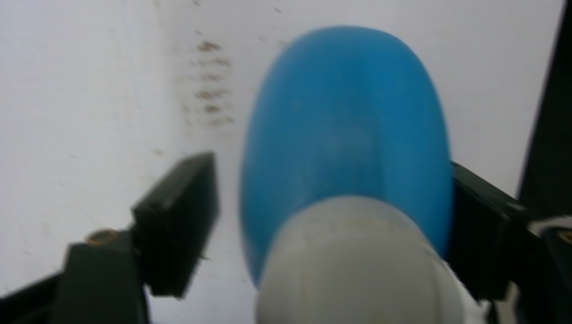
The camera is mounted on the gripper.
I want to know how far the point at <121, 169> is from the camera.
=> roughly 25.1 cm
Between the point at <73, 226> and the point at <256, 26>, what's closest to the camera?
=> the point at <256, 26>
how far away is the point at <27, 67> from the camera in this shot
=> roughly 23.2 cm
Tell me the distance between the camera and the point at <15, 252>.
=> roughly 29.0 cm
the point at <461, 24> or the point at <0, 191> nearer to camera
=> the point at <461, 24>
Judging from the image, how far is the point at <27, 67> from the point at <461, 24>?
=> roughly 32.8 cm
